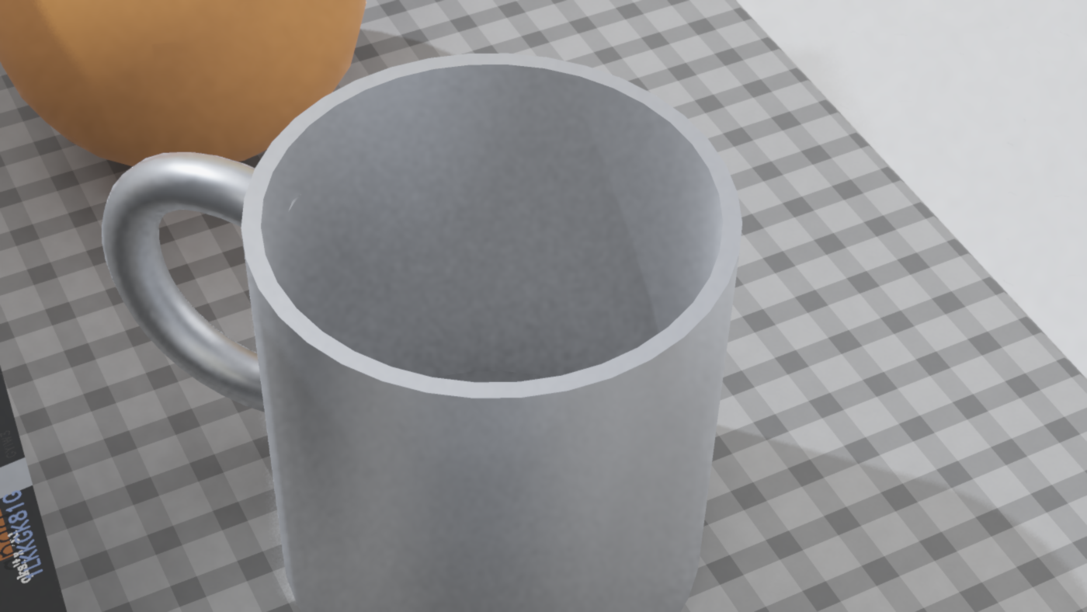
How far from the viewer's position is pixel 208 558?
0.356 metres

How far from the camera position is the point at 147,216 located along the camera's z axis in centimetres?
33.3

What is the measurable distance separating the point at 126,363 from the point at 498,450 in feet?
0.427

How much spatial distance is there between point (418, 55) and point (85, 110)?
95 millimetres

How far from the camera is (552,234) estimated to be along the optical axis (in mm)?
355

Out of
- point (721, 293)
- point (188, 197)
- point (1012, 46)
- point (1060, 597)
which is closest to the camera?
point (721, 293)

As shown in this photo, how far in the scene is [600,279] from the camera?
1.174 ft

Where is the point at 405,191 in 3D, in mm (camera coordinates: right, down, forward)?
(-24, -20, 344)

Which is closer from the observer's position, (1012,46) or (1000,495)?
(1000,495)

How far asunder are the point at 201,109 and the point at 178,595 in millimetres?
100

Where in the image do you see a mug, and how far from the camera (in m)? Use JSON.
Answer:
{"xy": [470, 283], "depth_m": 0.366}

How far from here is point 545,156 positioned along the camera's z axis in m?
0.342

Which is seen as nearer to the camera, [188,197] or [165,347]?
[188,197]

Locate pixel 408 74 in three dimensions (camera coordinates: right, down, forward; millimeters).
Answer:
(-23, -39, 326)

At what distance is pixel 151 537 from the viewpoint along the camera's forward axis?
35.9cm

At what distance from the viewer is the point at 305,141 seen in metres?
0.317

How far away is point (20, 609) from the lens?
0.304 meters

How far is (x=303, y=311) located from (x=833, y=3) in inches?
49.45
